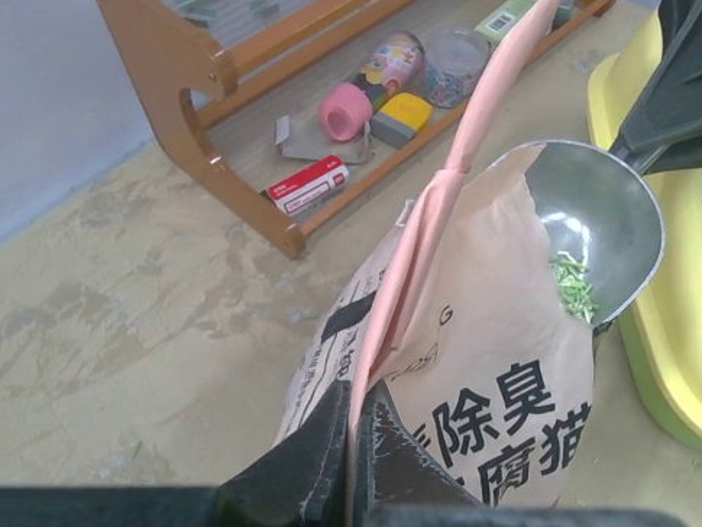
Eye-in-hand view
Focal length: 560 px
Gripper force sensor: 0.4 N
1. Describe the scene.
A gripper holds the pink edge of an open, pale bag with Chinese writing on it, and a metal scoop with some green bits in it is at the bag's opening. Behind it, a wooden rack holds small items, including a pink one and a red and white box. A yellow and green container stands on the right, on a mottled beige floor.
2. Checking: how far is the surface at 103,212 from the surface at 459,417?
~16.7 inches.
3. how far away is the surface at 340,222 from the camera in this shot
~19.3 inches.
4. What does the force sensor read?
0.4 N
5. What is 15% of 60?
15% of 60 is 9.
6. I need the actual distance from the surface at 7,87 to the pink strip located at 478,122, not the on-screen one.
~17.7 inches.
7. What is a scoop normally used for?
It is used for picking up and moving loose material.
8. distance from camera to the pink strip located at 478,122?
~5.3 inches.
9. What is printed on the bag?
Large black Chinese characters
